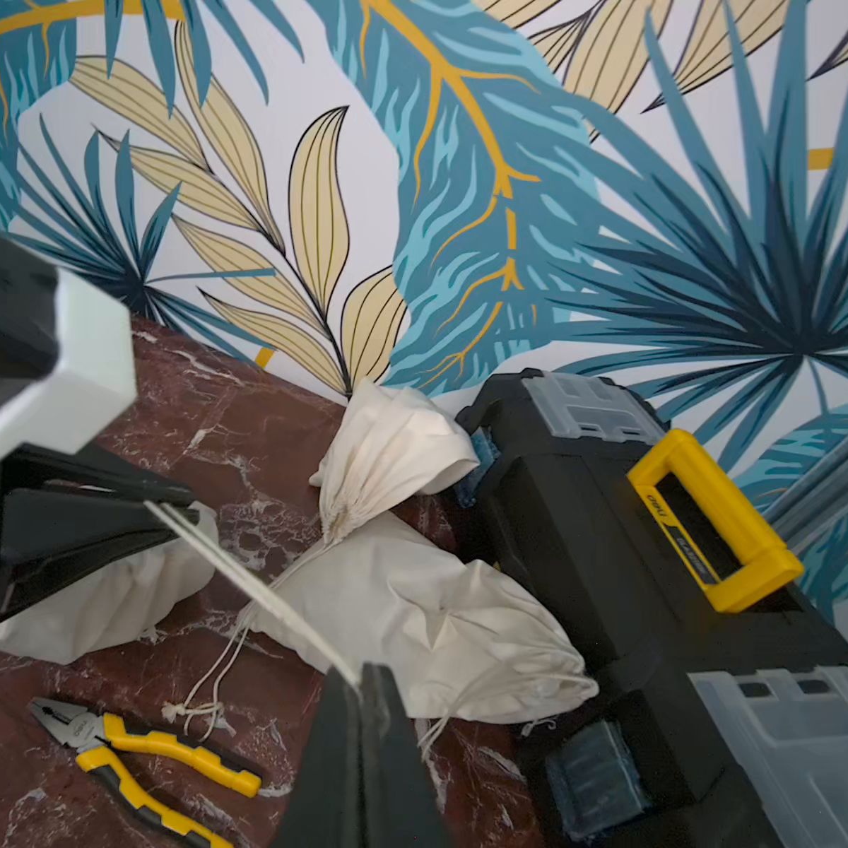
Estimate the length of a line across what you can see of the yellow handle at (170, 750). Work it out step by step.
Real size ~ 12.1 cm
Endpoints: (103, 726), (261, 784)
Size in the image = sqrt((261 - 103)**2 + (784 - 726)**2) = 168 px
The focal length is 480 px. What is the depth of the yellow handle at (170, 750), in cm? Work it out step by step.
Distance from the camera = focal length * real size / size in the image = 480 * 12.1 / 168 = 34.6 cm
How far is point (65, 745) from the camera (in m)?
0.339
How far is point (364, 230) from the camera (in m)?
0.567
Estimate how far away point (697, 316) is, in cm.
50.2
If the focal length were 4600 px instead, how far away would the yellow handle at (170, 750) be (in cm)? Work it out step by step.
Distance from the camera = focal length * real size / size in the image = 4600 * 12.1 / 168 = 331.3 cm
